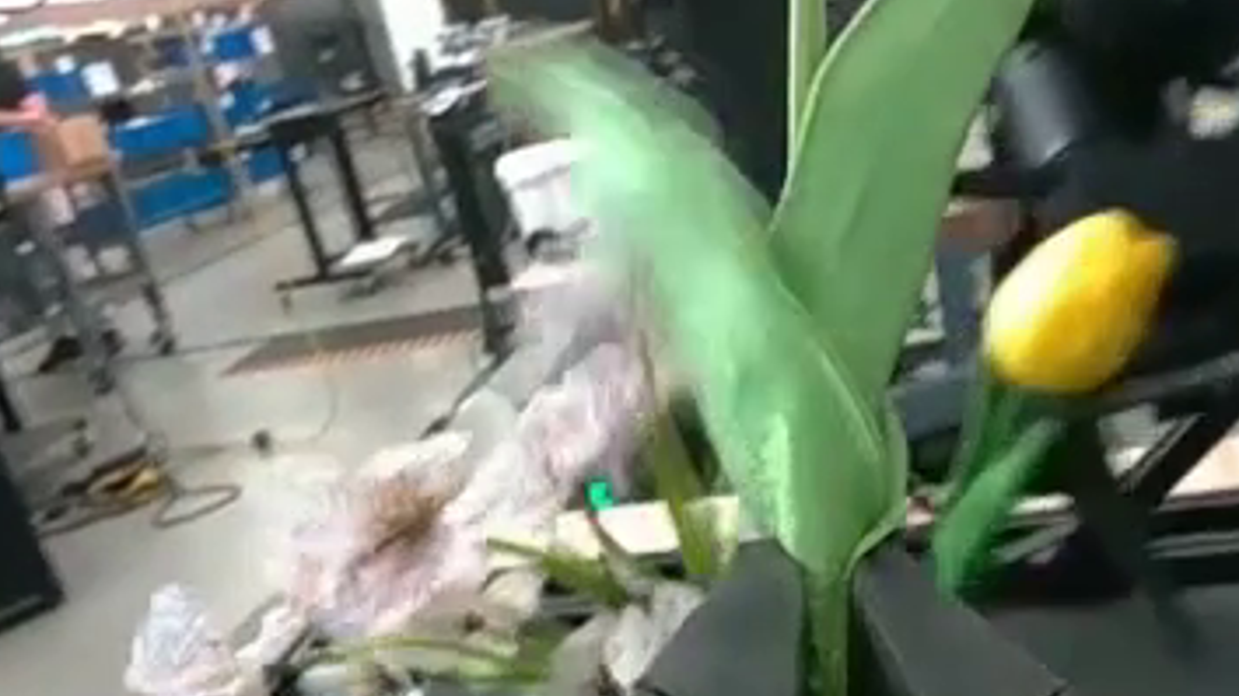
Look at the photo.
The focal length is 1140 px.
Prompt: If a hook dragged the green leaf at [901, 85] horizontally until it reached the nearer side edge of the picture, would it move right or left?
Response: right

Prompt: Does the left half of the photo contain more or less of the green leaf than the right half?
Response: less

